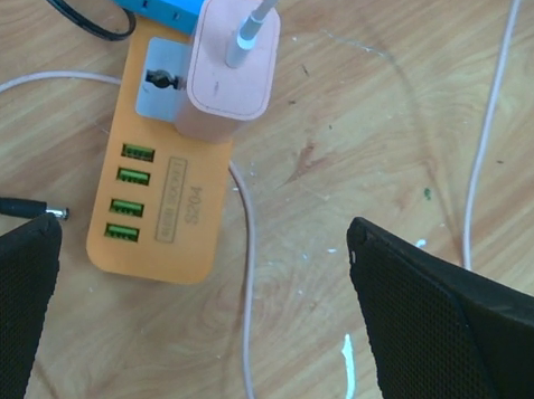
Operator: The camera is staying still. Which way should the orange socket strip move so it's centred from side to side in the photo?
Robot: Right.
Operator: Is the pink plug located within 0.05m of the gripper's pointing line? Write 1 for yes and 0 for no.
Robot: 1
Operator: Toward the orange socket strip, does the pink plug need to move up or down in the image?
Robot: Down.
